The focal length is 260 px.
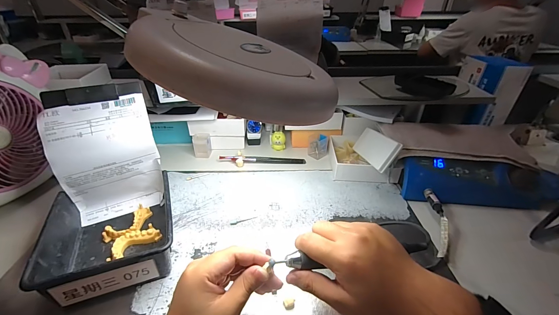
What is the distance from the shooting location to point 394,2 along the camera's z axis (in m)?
1.954

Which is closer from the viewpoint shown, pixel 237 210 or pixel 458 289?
pixel 458 289

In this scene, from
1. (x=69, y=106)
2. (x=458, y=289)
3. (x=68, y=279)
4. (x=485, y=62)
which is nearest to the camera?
(x=458, y=289)

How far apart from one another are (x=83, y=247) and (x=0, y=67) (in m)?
0.344

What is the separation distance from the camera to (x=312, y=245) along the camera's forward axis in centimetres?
26.7

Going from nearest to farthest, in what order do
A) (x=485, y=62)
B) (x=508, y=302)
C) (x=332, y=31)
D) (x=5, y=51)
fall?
(x=508, y=302), (x=5, y=51), (x=485, y=62), (x=332, y=31)

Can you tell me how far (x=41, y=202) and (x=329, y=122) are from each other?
0.617m

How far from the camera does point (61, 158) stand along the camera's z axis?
387 millimetres

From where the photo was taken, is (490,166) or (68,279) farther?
(490,166)

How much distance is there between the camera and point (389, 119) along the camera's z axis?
0.577 meters

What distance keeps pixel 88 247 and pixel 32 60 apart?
0.370m

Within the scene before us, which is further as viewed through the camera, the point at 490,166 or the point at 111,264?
the point at 490,166

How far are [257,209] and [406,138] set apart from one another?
1.041 feet

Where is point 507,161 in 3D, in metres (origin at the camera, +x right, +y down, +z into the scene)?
(0.398, 0.006, 0.483)

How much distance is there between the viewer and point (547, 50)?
5.812 ft

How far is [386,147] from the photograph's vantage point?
49.0 cm

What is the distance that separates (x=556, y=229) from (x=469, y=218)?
0.415 ft

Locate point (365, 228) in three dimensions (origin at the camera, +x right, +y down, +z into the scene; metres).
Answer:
(0.089, 0.073, 0.279)

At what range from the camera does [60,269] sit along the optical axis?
34.4 centimetres

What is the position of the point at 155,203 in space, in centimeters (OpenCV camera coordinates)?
(-22.3, 8.2, 47.0)

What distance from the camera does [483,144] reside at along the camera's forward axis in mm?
517

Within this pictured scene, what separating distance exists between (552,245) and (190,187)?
0.614 metres

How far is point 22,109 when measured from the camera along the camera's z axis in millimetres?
471
